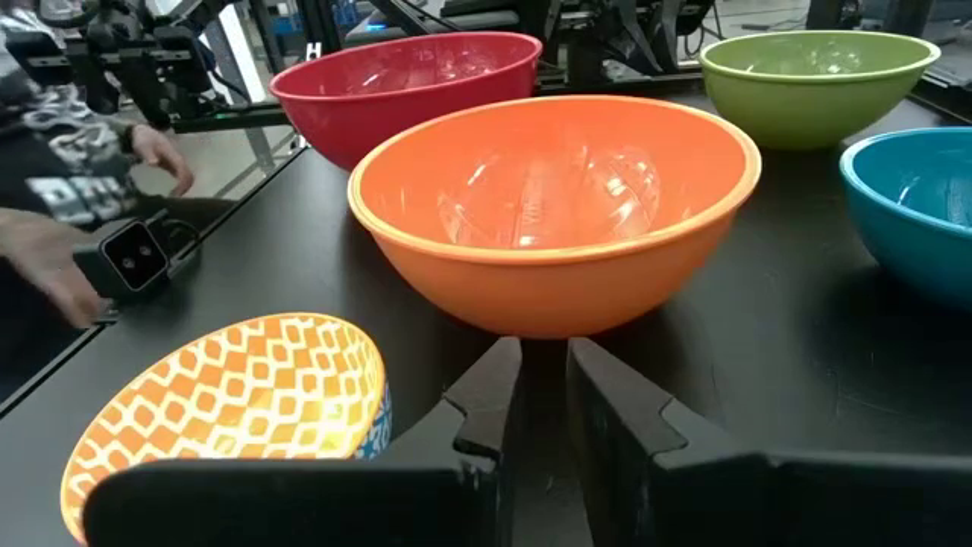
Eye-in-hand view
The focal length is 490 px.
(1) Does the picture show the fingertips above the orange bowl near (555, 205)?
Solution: No.
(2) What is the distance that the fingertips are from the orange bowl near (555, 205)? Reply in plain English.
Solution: From the end effector fingertips to the orange bowl near (555, 205) it is 26.2 cm.
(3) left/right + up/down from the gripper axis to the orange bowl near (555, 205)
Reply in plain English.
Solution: In the gripper's frame, pointing the fingers straight at the orange bowl near (555, 205) calls for a shift of 3.8 cm right and 2.3 cm down.
